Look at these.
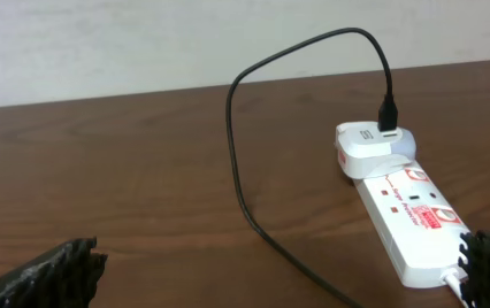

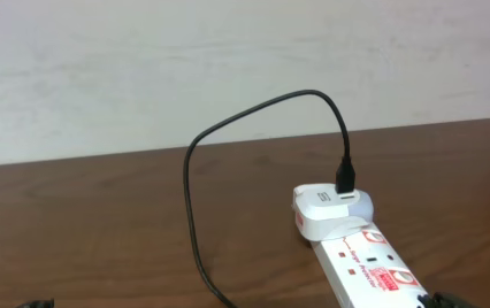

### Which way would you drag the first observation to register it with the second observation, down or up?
down

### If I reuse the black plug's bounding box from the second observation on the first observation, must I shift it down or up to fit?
up

